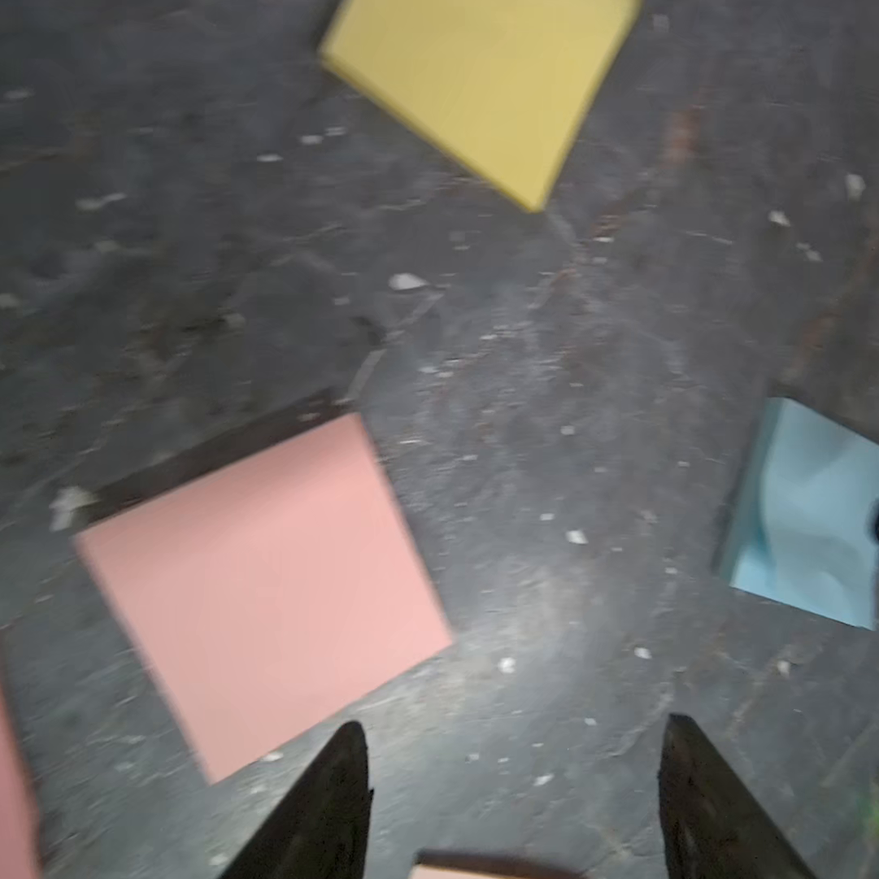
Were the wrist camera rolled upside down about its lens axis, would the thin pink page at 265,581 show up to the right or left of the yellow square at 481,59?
Right.
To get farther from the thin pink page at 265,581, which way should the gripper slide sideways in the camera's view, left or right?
Right.
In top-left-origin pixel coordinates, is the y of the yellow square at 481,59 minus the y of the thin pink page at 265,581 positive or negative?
Negative.
